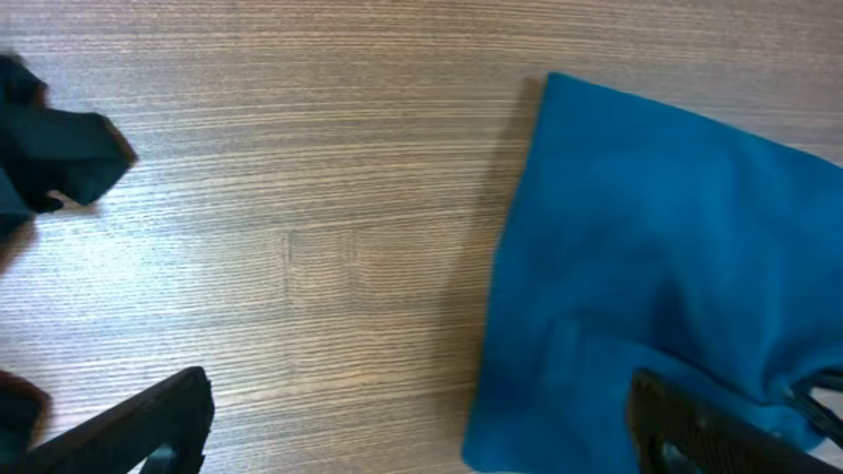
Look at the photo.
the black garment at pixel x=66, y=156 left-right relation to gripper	Left
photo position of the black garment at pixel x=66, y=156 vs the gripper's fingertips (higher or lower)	Higher
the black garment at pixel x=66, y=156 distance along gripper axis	13 centimeters
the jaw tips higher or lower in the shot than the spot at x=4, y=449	Higher
